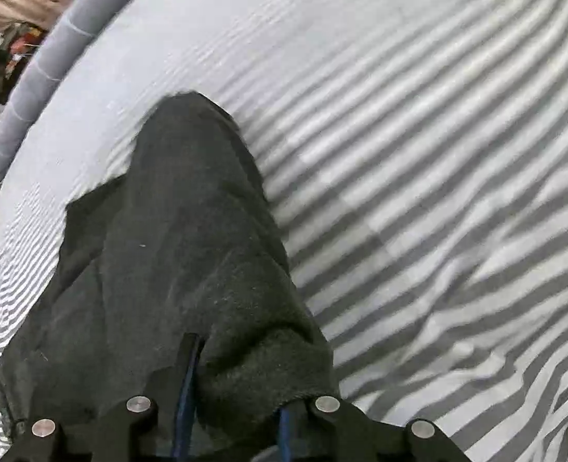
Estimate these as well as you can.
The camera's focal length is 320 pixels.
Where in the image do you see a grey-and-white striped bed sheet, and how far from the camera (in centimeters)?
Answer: x=447, y=142, 14.2 centimeters
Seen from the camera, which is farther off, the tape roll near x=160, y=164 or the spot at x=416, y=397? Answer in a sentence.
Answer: The camera can't see the tape roll from here.
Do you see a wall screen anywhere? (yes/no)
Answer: No.
